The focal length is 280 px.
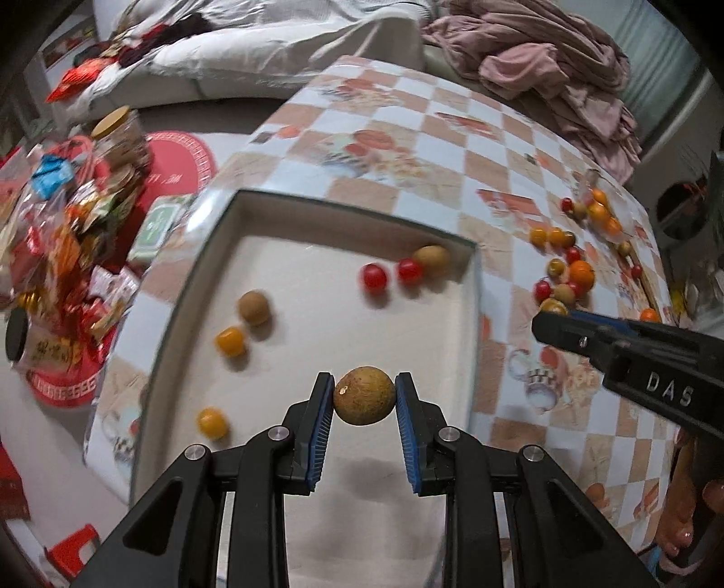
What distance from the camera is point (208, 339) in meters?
0.186

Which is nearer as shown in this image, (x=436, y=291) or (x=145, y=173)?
(x=436, y=291)

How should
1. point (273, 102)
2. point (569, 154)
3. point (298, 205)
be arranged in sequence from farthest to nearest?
1. point (273, 102)
2. point (569, 154)
3. point (298, 205)

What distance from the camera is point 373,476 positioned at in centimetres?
16.5

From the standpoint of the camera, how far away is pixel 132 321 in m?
0.183

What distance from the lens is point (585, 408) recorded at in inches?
8.21

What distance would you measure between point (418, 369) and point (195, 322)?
0.174 m

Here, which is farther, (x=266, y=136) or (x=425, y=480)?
(x=266, y=136)

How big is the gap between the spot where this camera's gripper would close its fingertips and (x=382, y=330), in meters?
0.079

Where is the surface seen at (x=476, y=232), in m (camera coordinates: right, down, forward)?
(0.113, -0.078, 0.261)

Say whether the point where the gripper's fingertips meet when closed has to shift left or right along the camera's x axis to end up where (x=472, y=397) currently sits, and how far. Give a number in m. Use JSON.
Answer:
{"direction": "right", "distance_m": 0.070}

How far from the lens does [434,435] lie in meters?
0.076

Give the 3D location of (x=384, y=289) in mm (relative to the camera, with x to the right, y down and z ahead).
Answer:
(16, -15, 219)

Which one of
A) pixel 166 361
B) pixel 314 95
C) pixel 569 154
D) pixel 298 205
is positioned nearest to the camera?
pixel 166 361

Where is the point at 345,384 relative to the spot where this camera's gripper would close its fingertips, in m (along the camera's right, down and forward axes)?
(-0.007, -0.005, -0.024)

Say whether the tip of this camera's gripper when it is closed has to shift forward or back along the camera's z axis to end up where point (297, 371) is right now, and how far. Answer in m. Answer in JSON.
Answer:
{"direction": "forward", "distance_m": 0.055}

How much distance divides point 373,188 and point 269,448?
0.832 ft

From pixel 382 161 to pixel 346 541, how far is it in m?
0.353

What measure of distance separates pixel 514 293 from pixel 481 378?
0.093 metres

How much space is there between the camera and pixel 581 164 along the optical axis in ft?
1.215

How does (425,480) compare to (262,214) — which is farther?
(262,214)

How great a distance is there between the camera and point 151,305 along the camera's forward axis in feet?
0.627

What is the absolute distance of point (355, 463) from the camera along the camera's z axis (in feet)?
0.549

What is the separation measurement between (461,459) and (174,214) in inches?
19.88

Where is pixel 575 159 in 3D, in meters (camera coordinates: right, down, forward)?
(0.413, -0.292, 0.372)

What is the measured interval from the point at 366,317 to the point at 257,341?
8.2 cm

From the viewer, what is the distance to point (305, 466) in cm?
6.6
